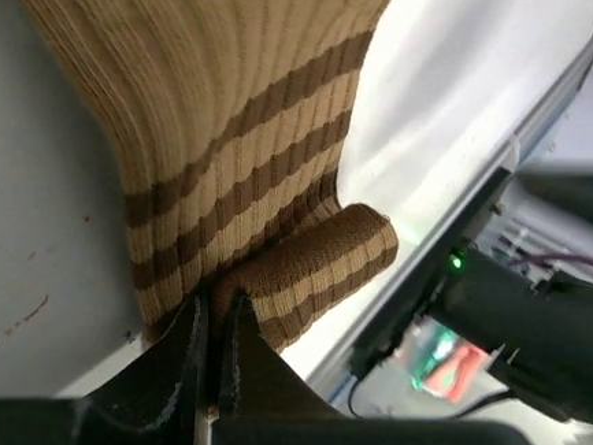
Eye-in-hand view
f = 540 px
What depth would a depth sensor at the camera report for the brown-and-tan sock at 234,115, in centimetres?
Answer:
10.8
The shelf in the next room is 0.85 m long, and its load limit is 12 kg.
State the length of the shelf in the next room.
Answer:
The shelf in the next room is 0.85 m long.
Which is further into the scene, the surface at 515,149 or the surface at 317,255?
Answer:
surface at 515,149
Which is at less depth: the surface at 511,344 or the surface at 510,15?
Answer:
surface at 510,15
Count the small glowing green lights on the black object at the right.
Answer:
One
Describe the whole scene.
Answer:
A wrist or gripper camera looks down at a ribbed tan fabric item with dark brown stripes, lying on a pale surface with a few reddish-brown marks. Dark gripper jaws at the bottom hold part of the fabric, which is folded over. Beyond the surface's edge on the right are a blurry black device, dark cables and some out-of-focus colourful items.
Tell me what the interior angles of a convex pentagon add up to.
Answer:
The interior angles of a convex pentagon add up to 540 degrees.
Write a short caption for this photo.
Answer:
A dark gripper pinches a ribbed, striped piece of brown and tan fabric on a white surface.
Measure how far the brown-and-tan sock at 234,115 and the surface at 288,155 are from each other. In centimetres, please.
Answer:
2.9
